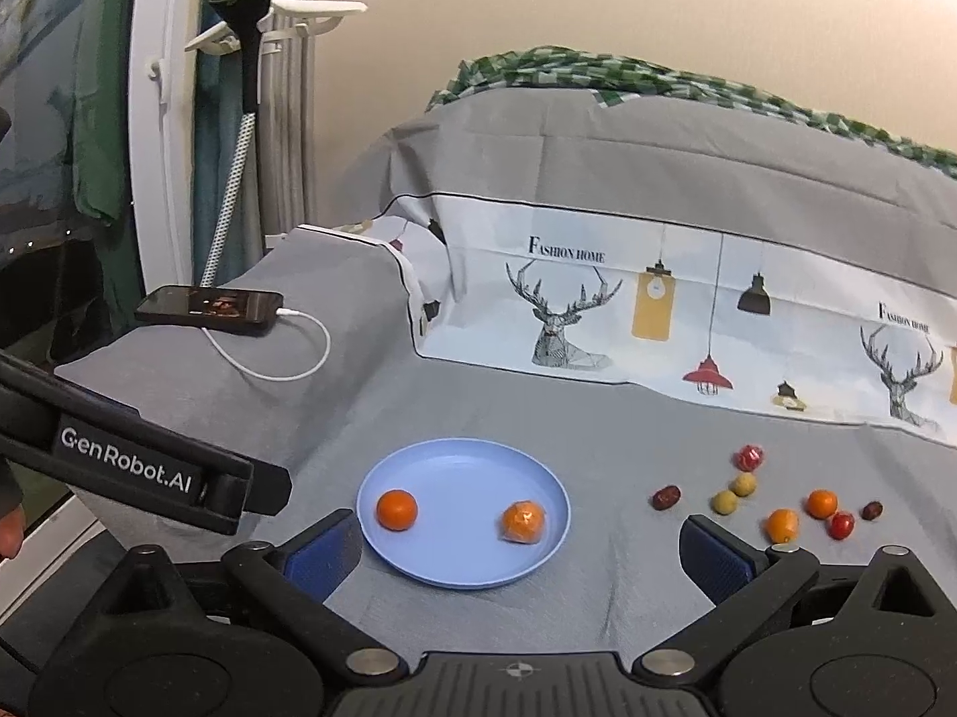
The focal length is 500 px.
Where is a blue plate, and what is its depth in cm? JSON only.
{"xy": [464, 483], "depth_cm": 51.4}
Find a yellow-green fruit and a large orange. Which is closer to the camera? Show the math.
Yellow-green fruit: at (725, 501), depth ≈ 50.7 cm
Large orange: at (397, 510), depth ≈ 44.2 cm
Compare the depths: 44.2 < 50.7
Closer: large orange
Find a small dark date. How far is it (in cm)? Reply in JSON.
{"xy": [666, 498], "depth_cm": 51.0}
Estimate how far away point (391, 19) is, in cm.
87.2
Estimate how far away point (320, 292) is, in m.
0.550
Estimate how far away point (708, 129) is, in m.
0.719
